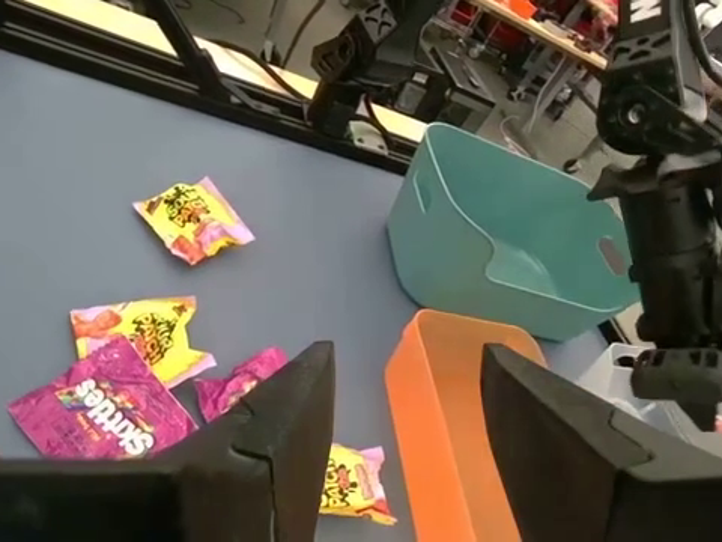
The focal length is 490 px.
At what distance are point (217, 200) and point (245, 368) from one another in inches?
6.11

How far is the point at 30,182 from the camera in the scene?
37.5 cm

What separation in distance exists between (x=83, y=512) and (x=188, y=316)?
12.62 inches

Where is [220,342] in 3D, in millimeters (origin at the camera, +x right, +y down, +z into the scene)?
(-103, 52, 359)

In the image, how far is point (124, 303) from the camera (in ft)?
1.090

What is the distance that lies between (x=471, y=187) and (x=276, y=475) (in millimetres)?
542

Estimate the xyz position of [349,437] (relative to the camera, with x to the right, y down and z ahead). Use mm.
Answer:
(-8, 121, 355)

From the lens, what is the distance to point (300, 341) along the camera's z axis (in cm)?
39.3

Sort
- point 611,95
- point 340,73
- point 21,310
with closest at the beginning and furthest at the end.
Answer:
1. point 21,310
2. point 611,95
3. point 340,73

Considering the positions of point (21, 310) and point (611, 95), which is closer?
point (21, 310)

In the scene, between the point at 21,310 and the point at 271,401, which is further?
the point at 21,310

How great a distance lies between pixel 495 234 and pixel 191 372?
0.435 m

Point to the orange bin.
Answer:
(453,405)

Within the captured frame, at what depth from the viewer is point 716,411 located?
1.065 ft

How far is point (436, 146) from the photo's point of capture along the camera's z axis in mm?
519

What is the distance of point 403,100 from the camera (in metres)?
2.283

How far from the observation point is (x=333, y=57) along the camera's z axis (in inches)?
21.31

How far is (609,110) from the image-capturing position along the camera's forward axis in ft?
1.112
